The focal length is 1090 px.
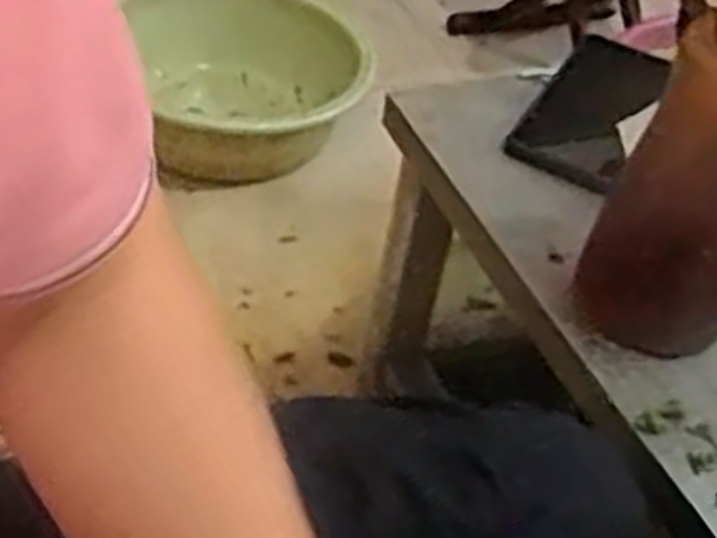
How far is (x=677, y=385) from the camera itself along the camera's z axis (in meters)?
0.613

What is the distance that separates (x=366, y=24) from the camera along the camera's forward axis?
6.453 ft

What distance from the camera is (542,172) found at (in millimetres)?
752

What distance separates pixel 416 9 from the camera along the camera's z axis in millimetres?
2007

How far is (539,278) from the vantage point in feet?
2.206

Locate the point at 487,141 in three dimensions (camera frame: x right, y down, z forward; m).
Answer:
(0.088, -0.090, 0.782)

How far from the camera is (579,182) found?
749 millimetres

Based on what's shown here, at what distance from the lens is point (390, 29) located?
1970 mm

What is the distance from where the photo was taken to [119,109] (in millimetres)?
324

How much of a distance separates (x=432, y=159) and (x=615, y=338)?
0.195m

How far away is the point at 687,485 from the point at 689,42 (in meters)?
0.221

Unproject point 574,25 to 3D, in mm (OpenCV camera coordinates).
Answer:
(343, -393, 1820)

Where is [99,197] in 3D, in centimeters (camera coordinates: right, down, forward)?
(-8.1, -2.2, 33.2)

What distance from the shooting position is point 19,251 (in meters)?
0.313

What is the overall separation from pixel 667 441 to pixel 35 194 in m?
0.389
